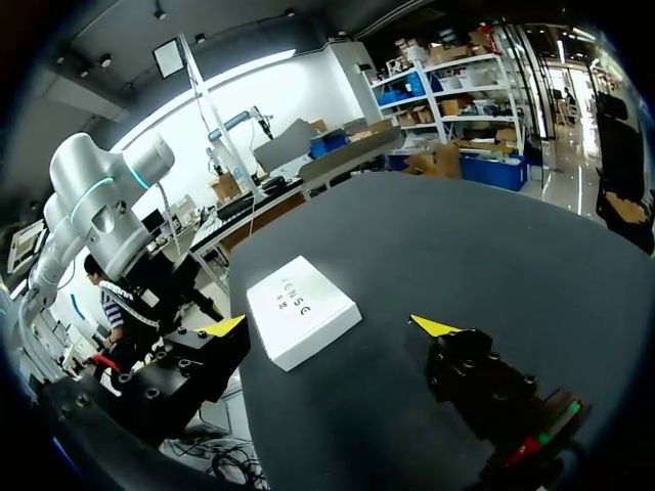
which one closer to camera, the point at (x=271, y=277) or the box at (x=302, y=308)?
[A] the box at (x=302, y=308) [B] the point at (x=271, y=277)
=> [A] the box at (x=302, y=308)
which one closer to camera, the point at (x=468, y=182) or the point at (x=247, y=232)?
[A] the point at (x=247, y=232) [B] the point at (x=468, y=182)
=> [B] the point at (x=468, y=182)
which one closer to camera, the point at (x=503, y=254) or the point at (x=203, y=233)?
[A] the point at (x=203, y=233) [B] the point at (x=503, y=254)
=> [B] the point at (x=503, y=254)
What's the 3D distance the box at (x=302, y=308) to the point at (x=271, y=109)?
[A] 3.628 metres [B] 5.868 metres
=> [A] 3.628 metres
What's the length of the vector from the point at (x=468, y=182) to the point at (x=320, y=60)?
[A] 2.049 metres [B] 4.006 metres
=> [B] 4.006 metres
What depth would a depth sensor at the camera report for the point at (x=271, y=109)?
[A] 2.935 metres [B] 5.325 metres [C] 0.892 metres [D] 1.618 metres
=> [A] 2.935 metres
Checking: how far is the point at (x=320, y=60) from my camera right now?
[A] 9.155 metres [B] 1.585 metres [C] 5.103 metres [D] 2.844 metres
=> [D] 2.844 metres
How far is the point at (x=247, y=232) located from the point at (x=271, y=277)?
[A] 2.240 metres [B] 1.299 metres [C] 3.863 metres [D] 6.661 metres
=> [B] 1.299 metres
